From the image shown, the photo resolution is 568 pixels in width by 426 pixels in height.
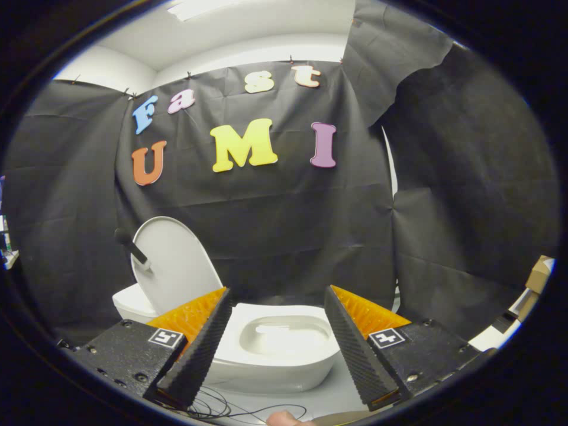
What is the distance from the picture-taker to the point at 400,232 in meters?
0.85

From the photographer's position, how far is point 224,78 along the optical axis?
99.2cm

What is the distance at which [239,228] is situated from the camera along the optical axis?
1.13 meters

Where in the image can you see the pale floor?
[335, 390]

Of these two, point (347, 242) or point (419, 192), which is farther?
point (347, 242)

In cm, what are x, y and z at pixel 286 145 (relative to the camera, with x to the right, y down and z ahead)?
(1.3, -44.9, 104.0)

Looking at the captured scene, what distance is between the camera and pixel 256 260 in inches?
45.65

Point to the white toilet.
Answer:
(276, 361)

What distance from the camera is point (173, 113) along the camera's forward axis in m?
1.02

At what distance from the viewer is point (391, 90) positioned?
633 mm

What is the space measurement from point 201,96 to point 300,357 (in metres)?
1.64

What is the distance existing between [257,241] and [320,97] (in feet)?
3.75

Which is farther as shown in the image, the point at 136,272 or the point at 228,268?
the point at 228,268

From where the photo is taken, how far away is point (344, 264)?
1.13 metres

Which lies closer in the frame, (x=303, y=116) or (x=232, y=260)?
(x=303, y=116)

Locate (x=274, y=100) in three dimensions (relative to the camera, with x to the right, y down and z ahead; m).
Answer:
(-0.060, -0.826, 1.011)

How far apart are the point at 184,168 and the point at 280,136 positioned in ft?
2.10

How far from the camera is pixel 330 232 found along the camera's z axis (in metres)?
1.13

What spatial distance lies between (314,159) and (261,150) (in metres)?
0.31
